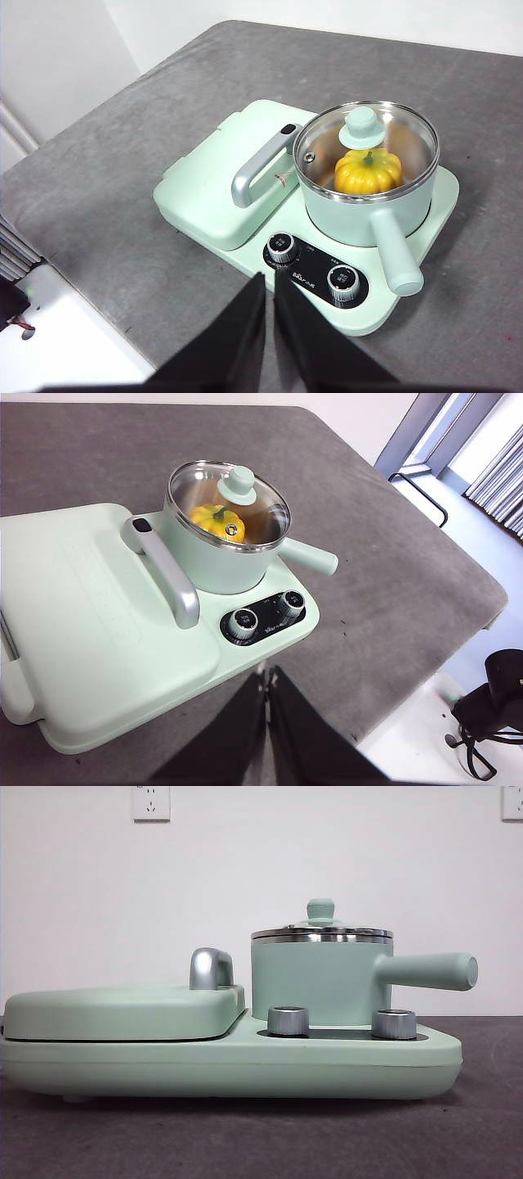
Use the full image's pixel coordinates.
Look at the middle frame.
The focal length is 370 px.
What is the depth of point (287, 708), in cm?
9.2
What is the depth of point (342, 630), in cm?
59.3
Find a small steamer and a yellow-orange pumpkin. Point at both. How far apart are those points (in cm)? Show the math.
Small steamer: at (221, 561), depth ≈ 42.5 cm
Yellow-orange pumpkin: at (218, 523), depth ≈ 42.4 cm
Offset in the image plane ≈ 4.3 cm
Depth offset = 42.5 - 42.4 = 0.1 cm
Total distance = √(offset in the image plane² + depth offset²) = √(4.3² + 0.1²) = 4.3 cm
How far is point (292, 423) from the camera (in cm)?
102.1
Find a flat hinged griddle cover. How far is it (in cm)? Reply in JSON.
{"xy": [83, 606], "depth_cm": 35.9}
